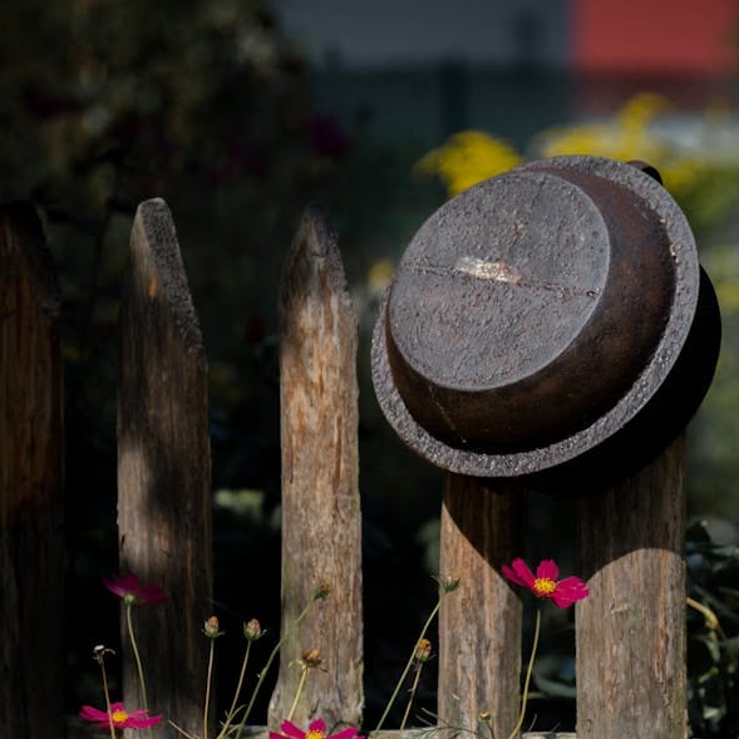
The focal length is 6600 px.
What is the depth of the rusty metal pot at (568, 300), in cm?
477.2
